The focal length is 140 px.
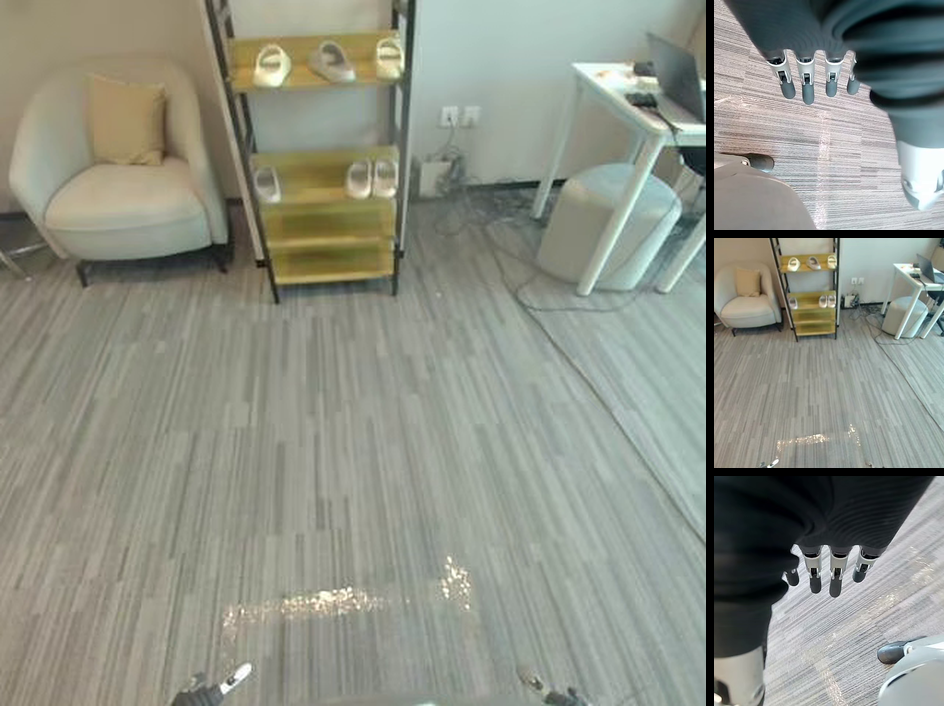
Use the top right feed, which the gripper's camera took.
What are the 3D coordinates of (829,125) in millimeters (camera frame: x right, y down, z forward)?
(0, 48, 634)

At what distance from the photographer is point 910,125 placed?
0.067m

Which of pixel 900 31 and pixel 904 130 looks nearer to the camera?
pixel 900 31

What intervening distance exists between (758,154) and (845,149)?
1.186 ft

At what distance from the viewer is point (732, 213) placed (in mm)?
92

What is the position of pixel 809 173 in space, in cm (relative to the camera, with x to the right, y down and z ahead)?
(-7.8, 23.7, 57.0)

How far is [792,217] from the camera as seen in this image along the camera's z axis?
0.382 ft

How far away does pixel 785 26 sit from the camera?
0.065 m

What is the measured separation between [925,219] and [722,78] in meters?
1.177

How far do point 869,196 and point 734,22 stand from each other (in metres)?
0.916

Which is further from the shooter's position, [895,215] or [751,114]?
[895,215]

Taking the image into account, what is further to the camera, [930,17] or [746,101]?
[746,101]

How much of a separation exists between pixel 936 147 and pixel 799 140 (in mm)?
539

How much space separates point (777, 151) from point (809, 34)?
527 mm

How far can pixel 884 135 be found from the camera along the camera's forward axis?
29.92 inches

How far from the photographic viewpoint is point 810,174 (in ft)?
1.874

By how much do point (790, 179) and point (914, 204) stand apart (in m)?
0.512

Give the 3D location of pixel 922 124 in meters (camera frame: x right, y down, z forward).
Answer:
(0.039, 0.004, 0.064)

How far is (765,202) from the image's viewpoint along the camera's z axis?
0.376 ft

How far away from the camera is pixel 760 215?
0.100m

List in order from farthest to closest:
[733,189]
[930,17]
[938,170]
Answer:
1. [733,189]
2. [938,170]
3. [930,17]

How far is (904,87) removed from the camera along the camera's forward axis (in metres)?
0.060

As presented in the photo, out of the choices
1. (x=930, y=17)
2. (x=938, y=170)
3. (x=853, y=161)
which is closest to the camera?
(x=930, y=17)
